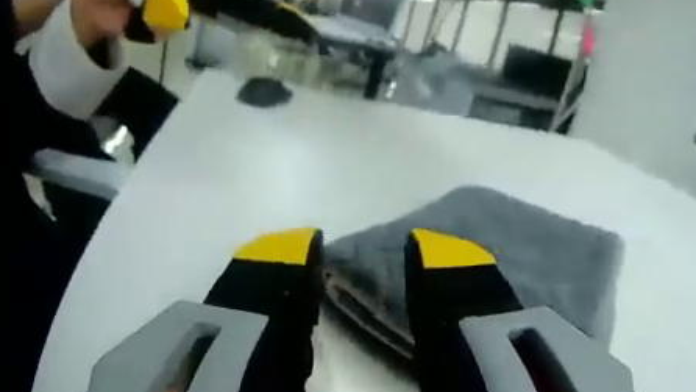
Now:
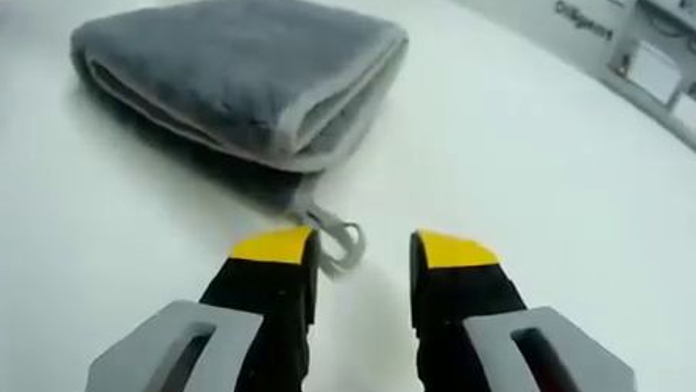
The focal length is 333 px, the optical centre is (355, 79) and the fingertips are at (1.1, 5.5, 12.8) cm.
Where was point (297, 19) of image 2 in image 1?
[531, 233]
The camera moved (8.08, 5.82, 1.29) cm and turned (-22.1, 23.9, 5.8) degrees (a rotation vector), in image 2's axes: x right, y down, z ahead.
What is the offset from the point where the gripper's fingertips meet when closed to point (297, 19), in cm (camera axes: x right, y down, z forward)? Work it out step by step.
Match in image 1: (531, 233)
Lens distortion: too large to triangulate
Depth by eye ≈ 23.2 cm
Right of the camera ≈ -4.2 cm
Down from the camera ≈ -4.3 cm
From the fingertips = (right, down, depth) - fingertips = (-4.2, -4.3, 23.2) - (1.1, 5.5, 12.8) = (-5.3, -9.8, 10.4) cm
If I closed now, would that point be between the fingertips? no
